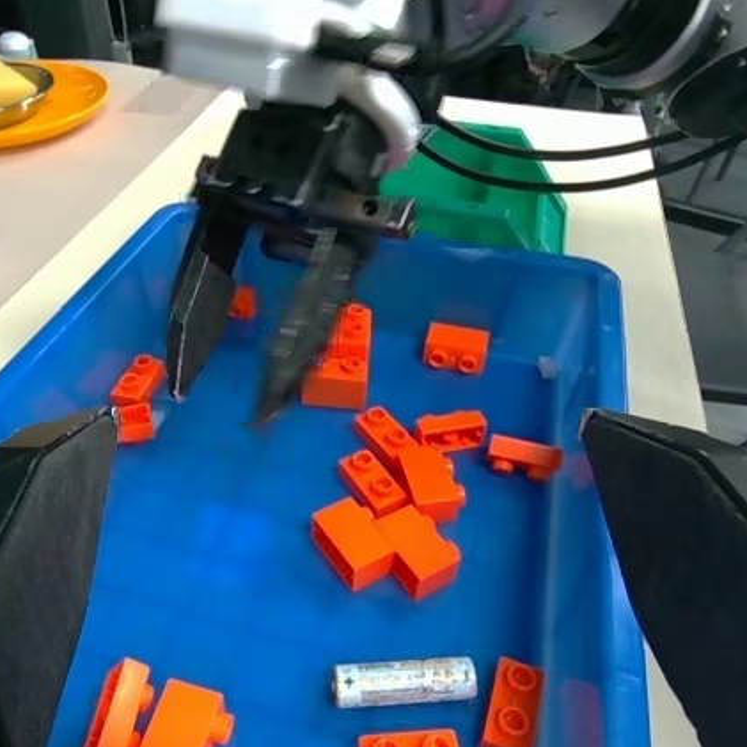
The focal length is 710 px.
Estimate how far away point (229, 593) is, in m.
0.26
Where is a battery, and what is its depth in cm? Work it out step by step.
Pixel: (405, 680)
Endpoints: (332, 687), (476, 677)
Span in the image = √((476 - 332)² + (687 - 677)²) = 144 px
True span ≈ 4.7 cm
Distance from the camera = focal length × true span / span in the image = 710 × 4.7 / 144 = 23.2 cm
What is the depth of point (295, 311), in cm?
22.4
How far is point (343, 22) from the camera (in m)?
0.18
